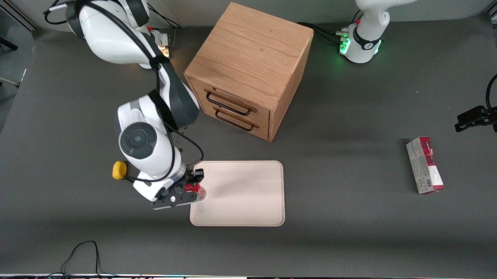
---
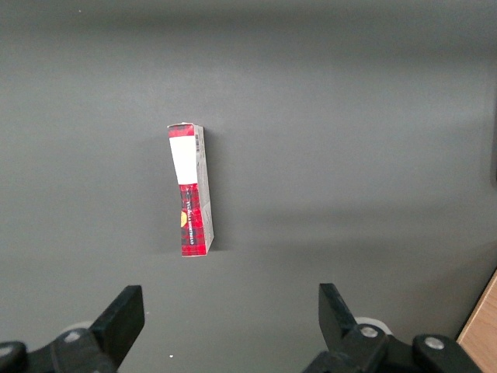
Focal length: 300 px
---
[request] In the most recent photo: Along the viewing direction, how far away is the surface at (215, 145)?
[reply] Around 519 millimetres.
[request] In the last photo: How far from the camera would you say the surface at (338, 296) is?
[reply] Looks like 122 millimetres.
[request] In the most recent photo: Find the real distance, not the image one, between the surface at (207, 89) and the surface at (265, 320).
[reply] Roughly 442 millimetres.
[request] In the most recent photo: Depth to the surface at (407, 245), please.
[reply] 553 millimetres, roughly.
